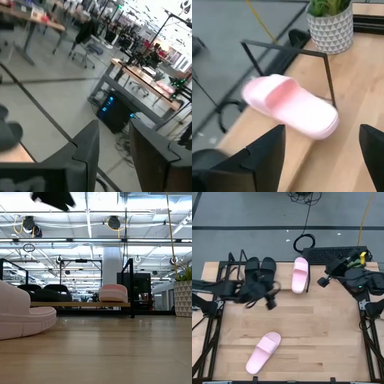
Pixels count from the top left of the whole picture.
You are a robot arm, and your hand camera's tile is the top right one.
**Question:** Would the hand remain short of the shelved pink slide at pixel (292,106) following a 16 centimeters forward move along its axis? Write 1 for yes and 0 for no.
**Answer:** 1

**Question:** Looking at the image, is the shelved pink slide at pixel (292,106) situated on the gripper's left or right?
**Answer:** left

